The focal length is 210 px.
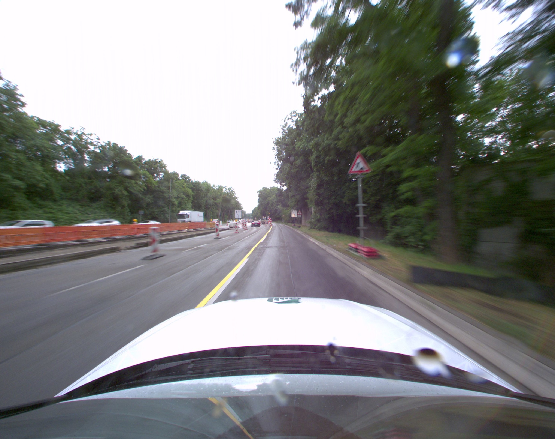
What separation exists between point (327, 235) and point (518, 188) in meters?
10.5

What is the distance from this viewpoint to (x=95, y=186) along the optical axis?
3202 centimetres

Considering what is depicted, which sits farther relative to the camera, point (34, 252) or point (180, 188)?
point (180, 188)

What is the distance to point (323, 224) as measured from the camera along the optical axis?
23.0m

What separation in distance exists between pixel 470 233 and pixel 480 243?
0.54m

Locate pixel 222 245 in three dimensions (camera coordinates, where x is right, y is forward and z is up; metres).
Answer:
(-3.55, 12.57, -1.63)

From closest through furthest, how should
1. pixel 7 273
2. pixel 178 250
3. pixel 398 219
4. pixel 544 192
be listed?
pixel 7 273 < pixel 544 192 < pixel 178 250 < pixel 398 219

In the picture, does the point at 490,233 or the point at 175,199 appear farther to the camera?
the point at 175,199

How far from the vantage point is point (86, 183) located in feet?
104

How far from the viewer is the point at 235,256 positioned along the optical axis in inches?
344

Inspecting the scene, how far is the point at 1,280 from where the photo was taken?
5.73 metres

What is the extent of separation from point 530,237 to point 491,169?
2.73 meters

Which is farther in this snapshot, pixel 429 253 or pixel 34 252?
pixel 34 252

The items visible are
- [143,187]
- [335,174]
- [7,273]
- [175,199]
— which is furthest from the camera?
[175,199]

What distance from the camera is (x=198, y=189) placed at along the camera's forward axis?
212 ft

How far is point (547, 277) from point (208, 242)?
48.2ft

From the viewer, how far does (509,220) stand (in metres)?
7.78

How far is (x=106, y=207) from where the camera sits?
108ft

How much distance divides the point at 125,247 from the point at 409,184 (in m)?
15.2

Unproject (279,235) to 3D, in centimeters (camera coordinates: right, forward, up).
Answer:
(-14, 1967, -160)

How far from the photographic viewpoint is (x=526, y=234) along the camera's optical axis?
24.2 ft

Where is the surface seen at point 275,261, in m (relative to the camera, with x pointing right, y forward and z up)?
(-0.23, 7.48, -1.54)

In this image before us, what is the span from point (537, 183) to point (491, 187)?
1124 millimetres
